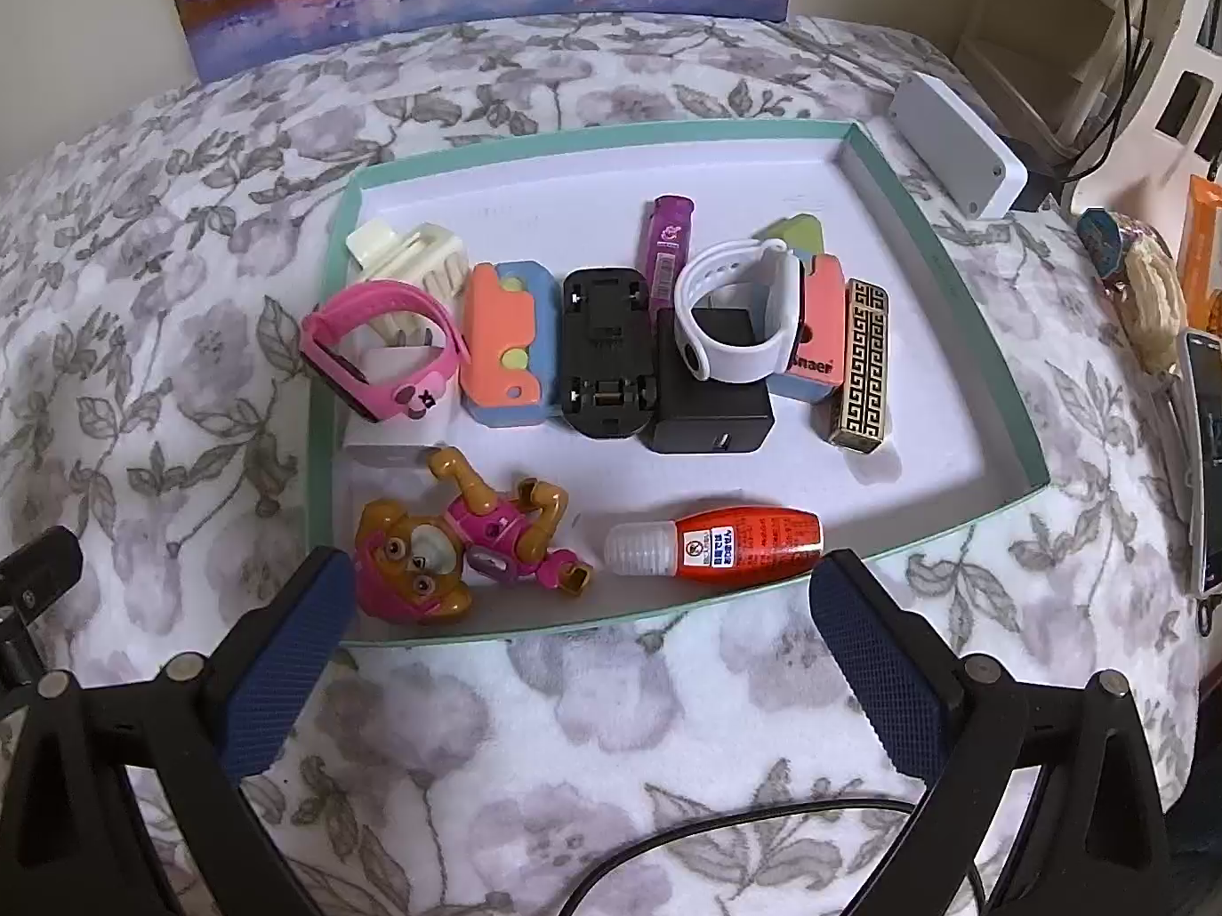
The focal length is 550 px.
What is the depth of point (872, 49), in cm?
37.5
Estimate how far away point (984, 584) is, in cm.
17.6
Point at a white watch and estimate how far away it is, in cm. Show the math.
Pixel: (768, 263)
Opposite edges: (674, 313), (802, 309)
Size in pixels = √((802 - 674)² + (313 - 309)²) = 128 px
Physical size ≈ 4.4 cm
Depth = focal length · physical size / size in pixels = 550 · 4.4 / 128 = 18.9 cm
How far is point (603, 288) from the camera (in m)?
0.213
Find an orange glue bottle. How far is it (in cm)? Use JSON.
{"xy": [734, 544], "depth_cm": 17.3}
